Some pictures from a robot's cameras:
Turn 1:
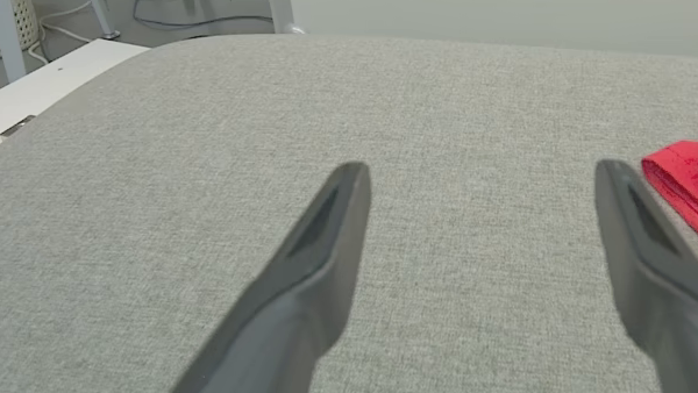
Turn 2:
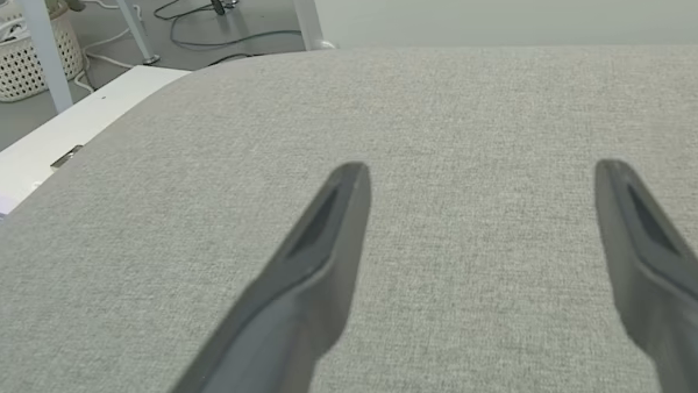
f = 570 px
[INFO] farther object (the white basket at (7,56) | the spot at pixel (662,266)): the white basket at (7,56)
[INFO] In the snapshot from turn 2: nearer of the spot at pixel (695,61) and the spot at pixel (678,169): the spot at pixel (678,169)
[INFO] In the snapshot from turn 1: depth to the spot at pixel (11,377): 24cm
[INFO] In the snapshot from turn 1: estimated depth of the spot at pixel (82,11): 147cm
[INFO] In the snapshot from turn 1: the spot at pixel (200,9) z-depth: 148cm
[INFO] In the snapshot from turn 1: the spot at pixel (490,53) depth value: 40cm
